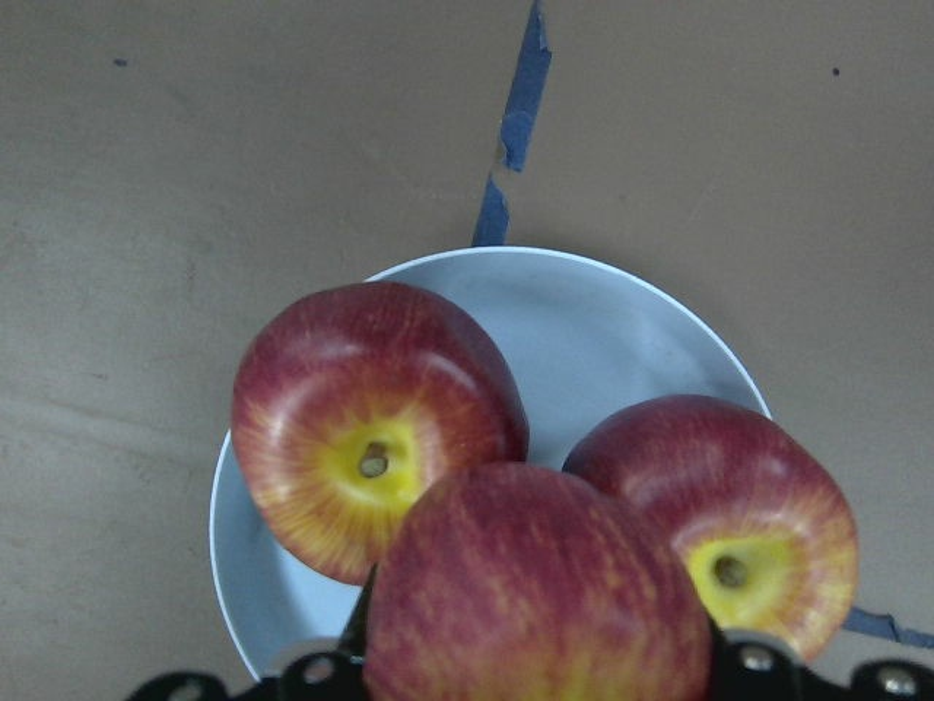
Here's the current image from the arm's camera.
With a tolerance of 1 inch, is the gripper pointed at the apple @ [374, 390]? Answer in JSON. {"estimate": false}
